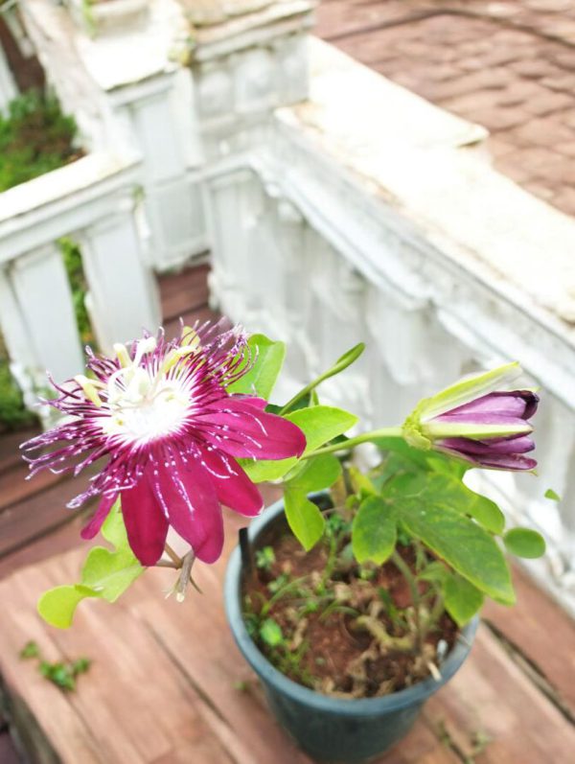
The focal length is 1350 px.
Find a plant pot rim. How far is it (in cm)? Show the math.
Location: (314, 695)
Endpoints: (224, 597), (424, 699)
Apparent span = √((424 - 224)² + (699 - 597)²) = 225 px
Real span ≈ 15.0 cm
Depth = focal length · real span / apparent span = 1350 · 15.0 / 225 = 90.0 cm
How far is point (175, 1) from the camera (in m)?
1.066
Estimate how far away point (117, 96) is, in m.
1.096
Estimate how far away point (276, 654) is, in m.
0.943
